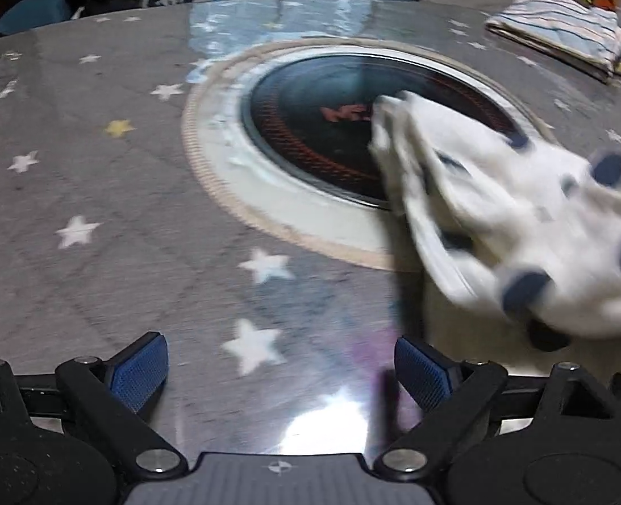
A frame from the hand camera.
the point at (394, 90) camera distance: 0.347 meters
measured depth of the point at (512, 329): 0.169 meters
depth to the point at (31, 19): 0.977 meters
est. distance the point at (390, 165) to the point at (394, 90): 0.152 meters
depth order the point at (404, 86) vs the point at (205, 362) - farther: The point at (404, 86)
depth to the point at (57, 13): 1.038 meters
